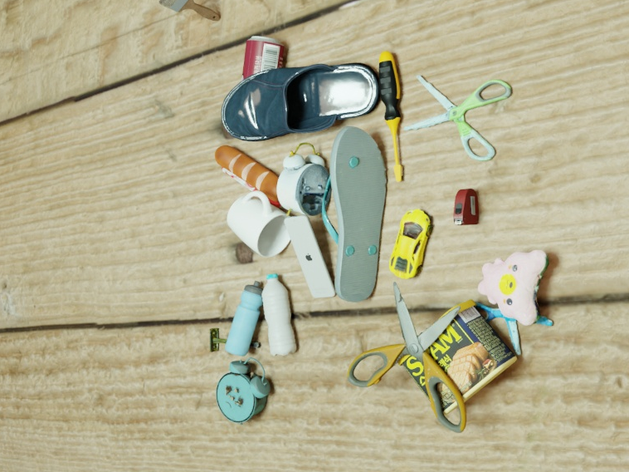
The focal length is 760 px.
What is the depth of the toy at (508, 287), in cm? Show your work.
Edges: (522, 252), (523, 325)
Physical size ≈ 9.9 cm
Apparent size = √((523 - 522)² + (325 - 252)²) = 73 px
Depth = focal length · physical size / apparent size = 760 · 9.9 / 73 = 103.1 cm
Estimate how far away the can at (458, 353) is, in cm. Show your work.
Edges: (419, 386), (492, 328)
Physical size ≈ 13.2 cm
Apparent size = √((492 - 419)² + (386 - 328)²) = 93 px
Depth = focal length · physical size / apparent size = 760 · 13.2 / 93 = 107.9 cm
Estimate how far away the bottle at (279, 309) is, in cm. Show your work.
Edges: (271, 273), (284, 355)
Physical size ≈ 13.9 cm
Apparent size = √((284 - 271)² + (355 - 273)²) = 83 px
Depth = focal length · physical size / apparent size = 760 · 13.9 / 83 = 127.3 cm
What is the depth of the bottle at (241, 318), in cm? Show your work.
Edges: (257, 281), (234, 355)
Physical size ≈ 13.2 cm
Apparent size = √((257 - 234)² + (355 - 281)²) = 77 px
Depth = focal length · physical size / apparent size = 760 · 13.2 / 77 = 130.3 cm
